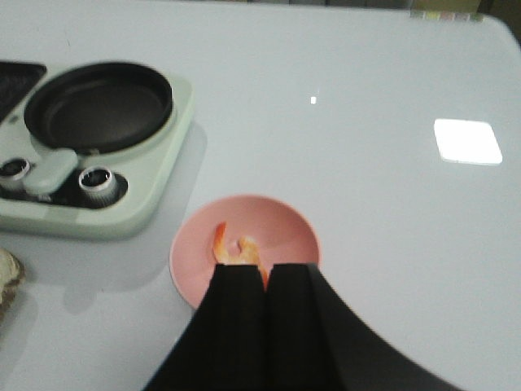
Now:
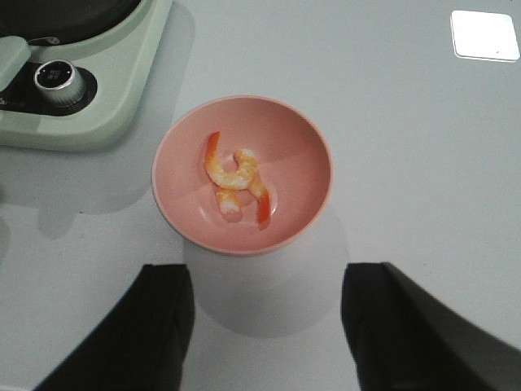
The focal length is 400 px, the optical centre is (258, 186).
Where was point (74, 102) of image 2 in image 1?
[108, 199]
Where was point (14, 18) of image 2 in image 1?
[64, 133]
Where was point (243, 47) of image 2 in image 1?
[246, 155]
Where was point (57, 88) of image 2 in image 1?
[96, 188]
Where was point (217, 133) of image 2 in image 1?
[224, 223]
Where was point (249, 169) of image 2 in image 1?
[250, 253]
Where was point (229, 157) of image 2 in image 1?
[234, 243]
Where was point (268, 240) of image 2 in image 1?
hidden
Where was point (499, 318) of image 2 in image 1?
[475, 390]
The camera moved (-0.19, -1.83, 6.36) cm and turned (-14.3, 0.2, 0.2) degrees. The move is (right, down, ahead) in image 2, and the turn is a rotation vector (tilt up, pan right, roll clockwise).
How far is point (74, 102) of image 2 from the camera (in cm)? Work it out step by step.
In image 1: (108, 199)
Lens distortion: small
Corrected for the turn = (108, 199) rotated by (14.3, -0.2, -0.2) degrees = (103, 98)
Disparity in x = 103 - 74 = 29 px
Pixels from centre = 103 - 258 = -155 px
Depth = (focal length * move right - pixels from centre * move ahead) / disparity = (400 * (-0.19) - (-155) * 6.36) / 29 = (-76 - (-985.8)) / 29 = 909.8 / 29 = 31.4 cm
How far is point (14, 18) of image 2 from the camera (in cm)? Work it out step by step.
In image 1: (64, 133)
Lens distortion: small
Corrected for the turn = (64, 133) rotated by (14.3, -0.2, -0.2) degrees = (49, 26)
Disparity in x = 49 - 14 = 35 px
Pixels from centre = 49 - 258 = -209 px
Depth = (focal length * move right - pixels from centre * move ahead) / disparity = (400 * (-0.19) - (-209) * 6.36) / 35 = (-76 - (-1329.24)) / 35 = 1253.24 / 35 = 35.8 cm
